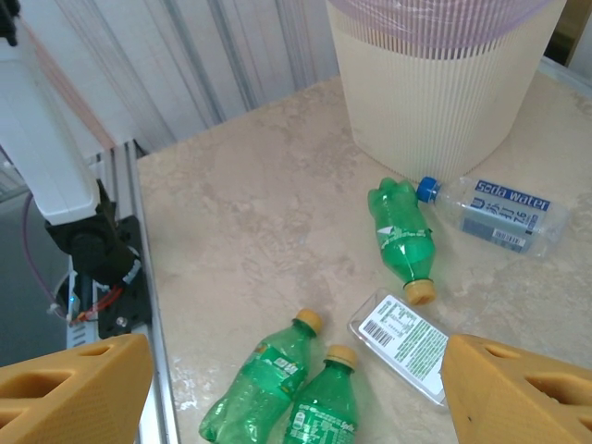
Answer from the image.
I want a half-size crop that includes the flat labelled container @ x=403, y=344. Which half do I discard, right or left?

Left

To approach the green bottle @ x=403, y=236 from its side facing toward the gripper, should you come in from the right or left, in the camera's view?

Left

